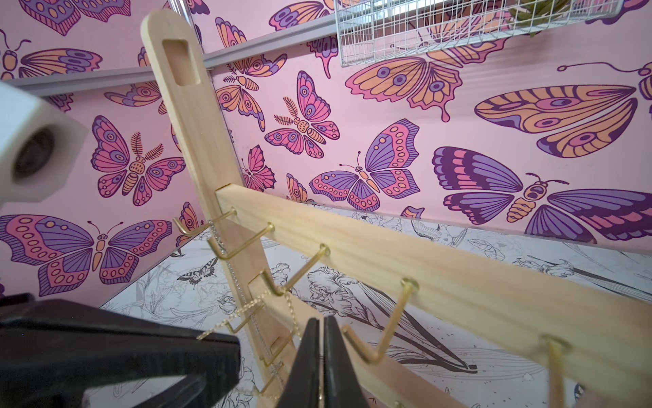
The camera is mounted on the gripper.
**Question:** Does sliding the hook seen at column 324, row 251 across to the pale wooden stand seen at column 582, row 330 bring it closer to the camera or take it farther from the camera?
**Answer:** closer

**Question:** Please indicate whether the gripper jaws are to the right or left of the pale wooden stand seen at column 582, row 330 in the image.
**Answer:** left

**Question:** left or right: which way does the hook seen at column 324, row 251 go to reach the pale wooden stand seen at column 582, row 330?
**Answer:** right

